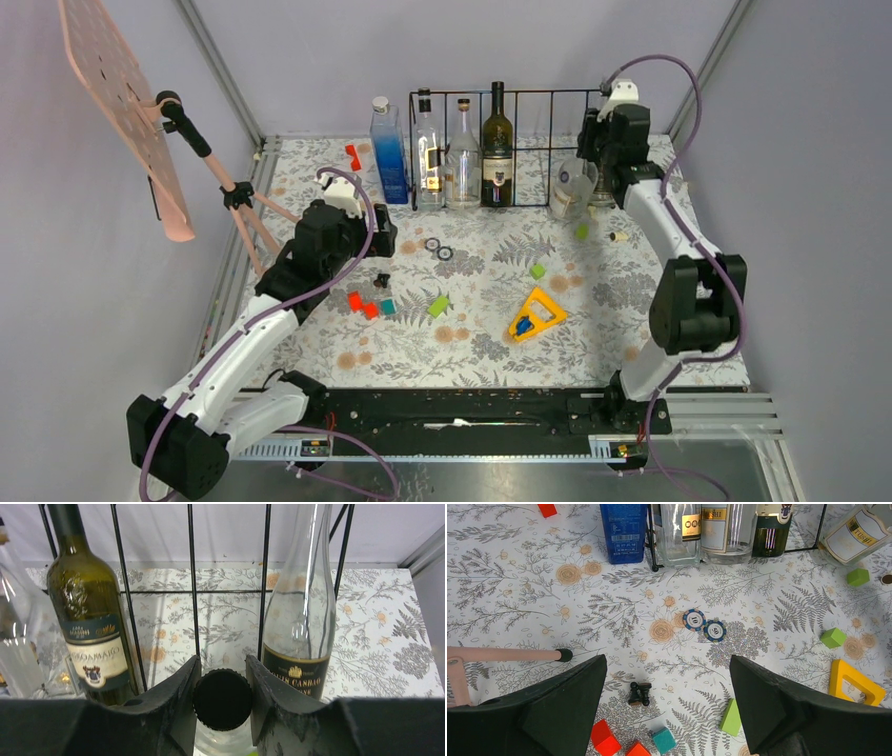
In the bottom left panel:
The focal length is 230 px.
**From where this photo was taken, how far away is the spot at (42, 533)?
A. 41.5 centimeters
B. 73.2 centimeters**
A

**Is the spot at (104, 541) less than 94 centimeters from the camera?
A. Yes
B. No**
A

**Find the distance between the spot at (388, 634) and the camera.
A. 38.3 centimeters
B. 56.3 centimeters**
A

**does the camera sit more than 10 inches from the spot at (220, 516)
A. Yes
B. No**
A

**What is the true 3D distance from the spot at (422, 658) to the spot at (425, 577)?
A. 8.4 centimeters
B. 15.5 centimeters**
B

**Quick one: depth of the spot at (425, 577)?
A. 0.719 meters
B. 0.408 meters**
B

